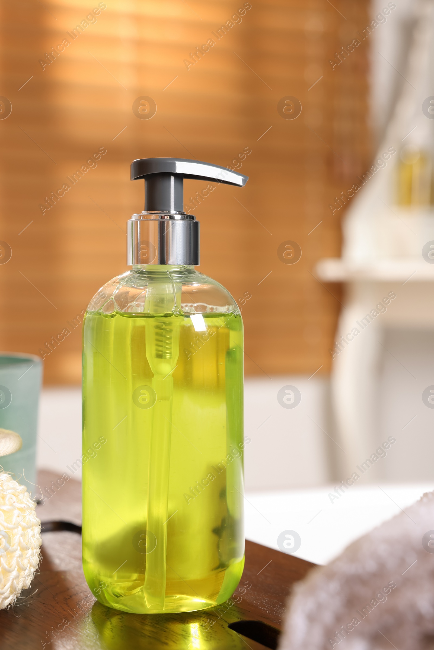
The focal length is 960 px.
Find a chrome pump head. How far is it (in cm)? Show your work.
Position in the image: (167, 210)
Edges: (146, 263), (191, 160)
Apparent size = sqrt((191 - 146)^2 + (263 - 160)^2) = 112 px
Physical size: about 4.6 cm
Depth = focal length * physical size / apparent size = 960 * 4.6 / 112 = 39.4 cm
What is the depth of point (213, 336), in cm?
39.4
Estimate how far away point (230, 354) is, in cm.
40.1
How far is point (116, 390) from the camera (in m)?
0.391
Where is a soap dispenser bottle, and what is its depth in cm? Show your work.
Position in the image: (163, 414)
Edges: (160, 610), (166, 158)
Apparent size = sqrt((166 - 160)^2 + (610 - 158)^2) = 452 px
Physical size: about 18.5 cm
Depth = focal length * physical size / apparent size = 960 * 18.5 / 452 = 39.3 cm
